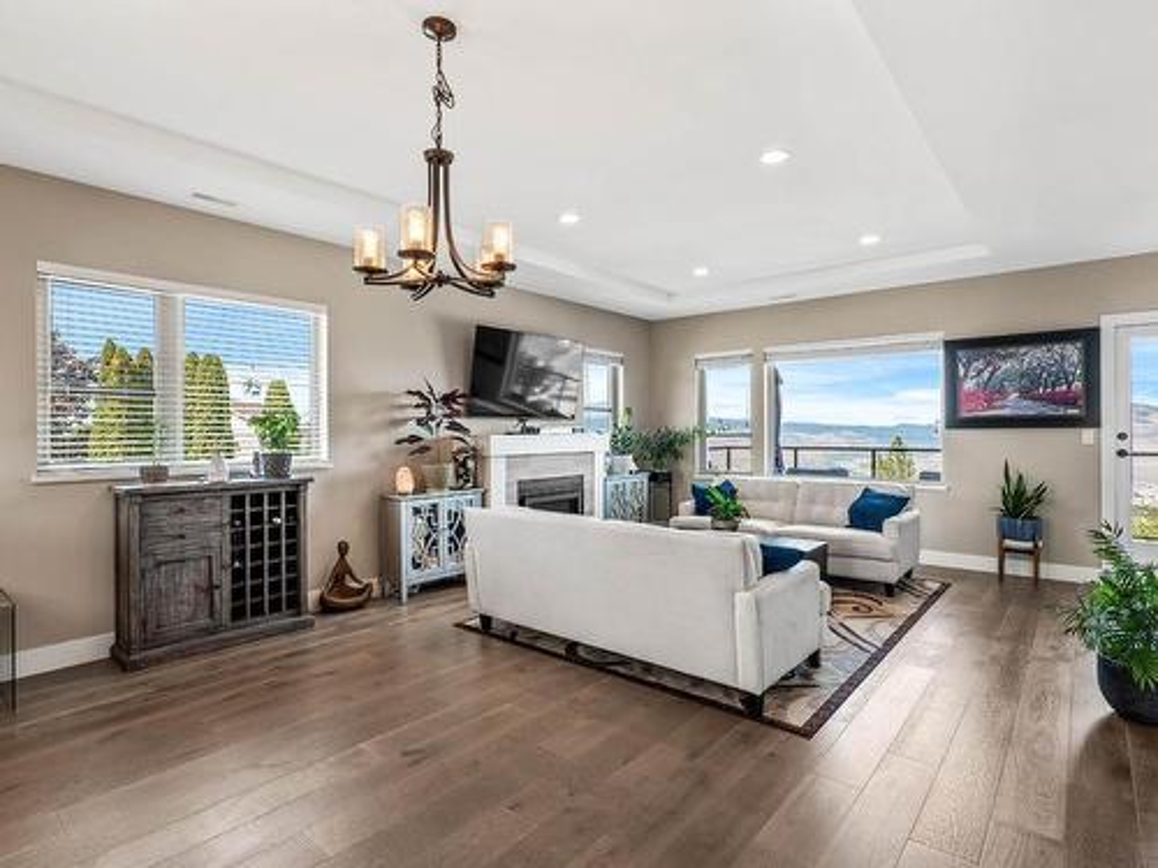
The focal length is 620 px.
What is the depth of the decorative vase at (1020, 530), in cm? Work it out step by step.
Opposite edges: (997, 527), (1042, 530)
Real span ~ 37.4 cm
Apparent span = sqrt((1042 - 997)**2 + (530 - 527)**2) = 45 px
Depth = focal length * real span / apparent span = 620 * 37.4 / 45 = 515.3 cm
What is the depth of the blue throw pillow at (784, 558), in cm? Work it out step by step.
Opposite edges: (761, 557), (804, 557)
Real span ~ 25.5 cm
Apparent span = 804 - 761 = 43 px
Depth = focal length * real span / apparent span = 620 * 25.5 / 43 = 367.7 cm
